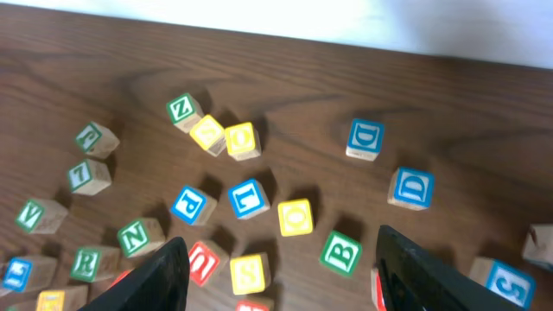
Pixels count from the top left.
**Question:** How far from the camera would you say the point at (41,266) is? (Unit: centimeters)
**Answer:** 30.8 centimeters

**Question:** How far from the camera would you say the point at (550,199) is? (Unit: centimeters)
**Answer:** 25.1 centimeters

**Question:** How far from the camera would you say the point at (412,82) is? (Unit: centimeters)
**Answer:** 30.4 centimeters

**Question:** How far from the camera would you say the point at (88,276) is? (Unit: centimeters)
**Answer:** 28.4 centimeters

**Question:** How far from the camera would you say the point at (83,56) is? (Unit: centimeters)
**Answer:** 40.7 centimeters

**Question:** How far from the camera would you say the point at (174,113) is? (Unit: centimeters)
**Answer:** 31.6 centimeters

